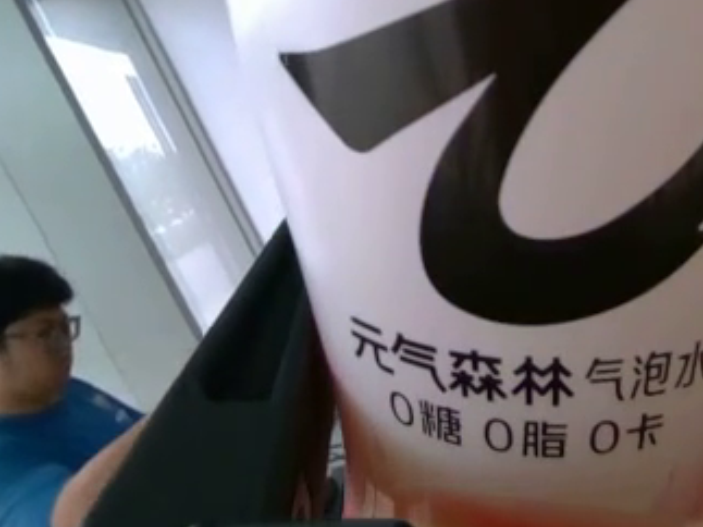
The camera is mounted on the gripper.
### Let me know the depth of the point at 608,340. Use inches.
~2.7 in

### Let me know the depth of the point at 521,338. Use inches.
~2.8 in

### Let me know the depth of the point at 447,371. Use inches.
~3.0 in

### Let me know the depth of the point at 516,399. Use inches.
~3.0 in

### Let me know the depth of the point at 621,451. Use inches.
~3.1 in

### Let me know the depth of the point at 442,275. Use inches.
~2.8 in

